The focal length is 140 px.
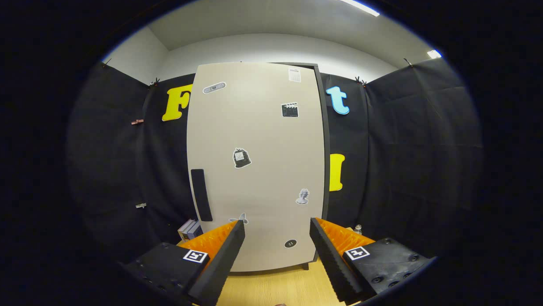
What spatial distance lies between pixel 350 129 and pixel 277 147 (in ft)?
2.984

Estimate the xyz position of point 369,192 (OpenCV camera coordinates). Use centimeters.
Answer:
(82.5, 37.2, 97.5)

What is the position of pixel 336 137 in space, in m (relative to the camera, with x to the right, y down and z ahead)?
(0.476, -0.137, 0.988)

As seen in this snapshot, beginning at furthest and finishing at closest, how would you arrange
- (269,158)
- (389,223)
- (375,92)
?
(375,92), (389,223), (269,158)

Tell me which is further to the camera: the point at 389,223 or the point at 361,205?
the point at 361,205

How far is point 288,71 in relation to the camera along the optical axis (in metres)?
0.351

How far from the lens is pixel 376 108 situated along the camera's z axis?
919 millimetres

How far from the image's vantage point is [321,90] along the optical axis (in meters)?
0.378

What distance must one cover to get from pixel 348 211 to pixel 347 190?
0.797 feet

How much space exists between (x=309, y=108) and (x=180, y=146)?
81.8 centimetres

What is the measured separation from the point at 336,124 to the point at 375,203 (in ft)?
2.688

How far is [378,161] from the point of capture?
3.031 feet

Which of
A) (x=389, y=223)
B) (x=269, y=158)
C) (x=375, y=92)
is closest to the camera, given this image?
(x=269, y=158)

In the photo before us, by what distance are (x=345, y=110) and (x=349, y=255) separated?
115.6 cm

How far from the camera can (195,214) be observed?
0.804 meters

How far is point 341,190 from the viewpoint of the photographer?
1006 mm

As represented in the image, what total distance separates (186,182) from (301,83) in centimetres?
88.6

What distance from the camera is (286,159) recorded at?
34.5 centimetres

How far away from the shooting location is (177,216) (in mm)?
800

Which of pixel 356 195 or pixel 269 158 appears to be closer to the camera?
pixel 269 158

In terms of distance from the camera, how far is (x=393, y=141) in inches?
30.13

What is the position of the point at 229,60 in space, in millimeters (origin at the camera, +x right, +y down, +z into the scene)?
(-349, -865, 907)
